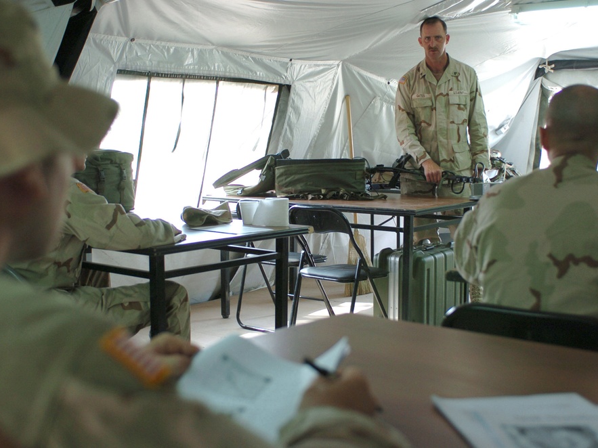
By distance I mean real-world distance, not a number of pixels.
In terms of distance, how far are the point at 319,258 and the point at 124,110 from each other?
6.00 ft

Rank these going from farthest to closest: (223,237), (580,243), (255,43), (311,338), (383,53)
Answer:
(383,53), (255,43), (223,237), (580,243), (311,338)

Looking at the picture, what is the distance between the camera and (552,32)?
7626mm

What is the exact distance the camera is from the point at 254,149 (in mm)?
5997

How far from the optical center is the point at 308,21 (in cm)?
533

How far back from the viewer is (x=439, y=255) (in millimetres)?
3809

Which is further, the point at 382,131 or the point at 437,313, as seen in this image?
the point at 382,131

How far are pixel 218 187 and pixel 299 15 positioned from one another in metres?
1.53

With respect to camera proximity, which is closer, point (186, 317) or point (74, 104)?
point (74, 104)

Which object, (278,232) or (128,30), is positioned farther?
(128,30)

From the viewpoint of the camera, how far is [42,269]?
2646 mm

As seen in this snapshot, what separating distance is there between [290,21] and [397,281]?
102 inches

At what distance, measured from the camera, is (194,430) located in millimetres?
486

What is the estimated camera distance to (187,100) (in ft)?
17.4

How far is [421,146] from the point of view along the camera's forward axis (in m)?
4.44

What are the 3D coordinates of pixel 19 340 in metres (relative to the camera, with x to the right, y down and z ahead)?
(-0.20, 0.08, 0.46)

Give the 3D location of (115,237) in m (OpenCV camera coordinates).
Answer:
(-0.71, 0.05, 2.51)

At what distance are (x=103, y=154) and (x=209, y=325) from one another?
1.96m

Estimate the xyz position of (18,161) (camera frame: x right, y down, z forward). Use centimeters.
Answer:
(-22, -5, 50)

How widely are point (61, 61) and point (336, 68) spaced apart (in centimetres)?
347

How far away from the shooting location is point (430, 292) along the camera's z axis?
3775 mm

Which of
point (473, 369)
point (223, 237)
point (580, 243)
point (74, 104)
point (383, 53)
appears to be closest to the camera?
point (74, 104)

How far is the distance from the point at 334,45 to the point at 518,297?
4781 mm
